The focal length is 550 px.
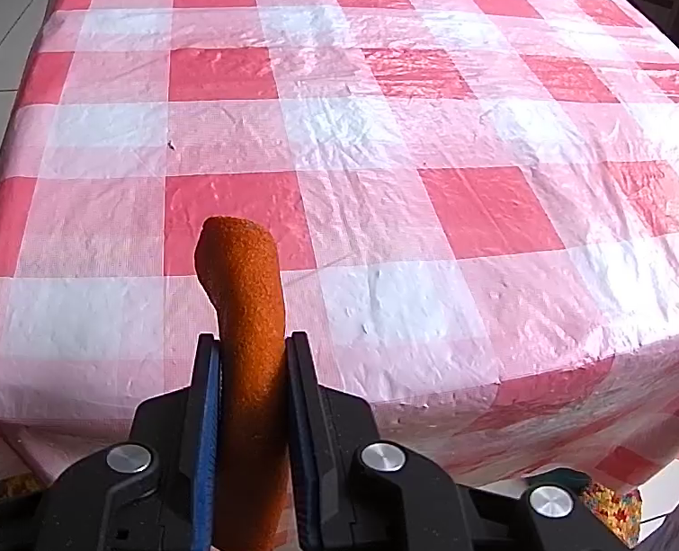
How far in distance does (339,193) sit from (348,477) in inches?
6.36

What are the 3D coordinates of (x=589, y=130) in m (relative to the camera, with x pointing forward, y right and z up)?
(0.290, 0.147, 0.078)

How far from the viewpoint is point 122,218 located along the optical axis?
0.665ft

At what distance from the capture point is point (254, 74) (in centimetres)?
27.6

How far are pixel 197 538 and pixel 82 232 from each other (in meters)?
0.16

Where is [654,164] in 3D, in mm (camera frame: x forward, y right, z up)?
(280, 185, 57)

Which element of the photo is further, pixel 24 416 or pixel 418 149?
pixel 418 149

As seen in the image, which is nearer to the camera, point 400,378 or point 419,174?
point 400,378

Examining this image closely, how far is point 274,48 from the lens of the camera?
295 millimetres

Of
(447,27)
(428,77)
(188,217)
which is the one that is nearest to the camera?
(188,217)

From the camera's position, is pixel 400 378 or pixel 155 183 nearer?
pixel 400 378

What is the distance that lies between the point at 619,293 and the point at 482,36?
0.21 meters

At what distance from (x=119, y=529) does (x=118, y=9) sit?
1.088 feet

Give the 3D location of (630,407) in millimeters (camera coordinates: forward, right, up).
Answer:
(261, 157, -73)

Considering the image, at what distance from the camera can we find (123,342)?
17.0cm

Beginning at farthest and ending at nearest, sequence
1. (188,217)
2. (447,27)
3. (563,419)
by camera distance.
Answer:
(447,27)
(563,419)
(188,217)

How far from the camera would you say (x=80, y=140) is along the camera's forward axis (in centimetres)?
22.5

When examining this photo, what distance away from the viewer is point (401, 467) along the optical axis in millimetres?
80

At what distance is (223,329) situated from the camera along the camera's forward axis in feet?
0.38

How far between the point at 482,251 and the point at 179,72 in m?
0.18

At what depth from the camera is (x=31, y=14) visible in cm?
106.0

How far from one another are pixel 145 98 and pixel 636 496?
2.086ft

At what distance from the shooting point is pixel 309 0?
1.111ft
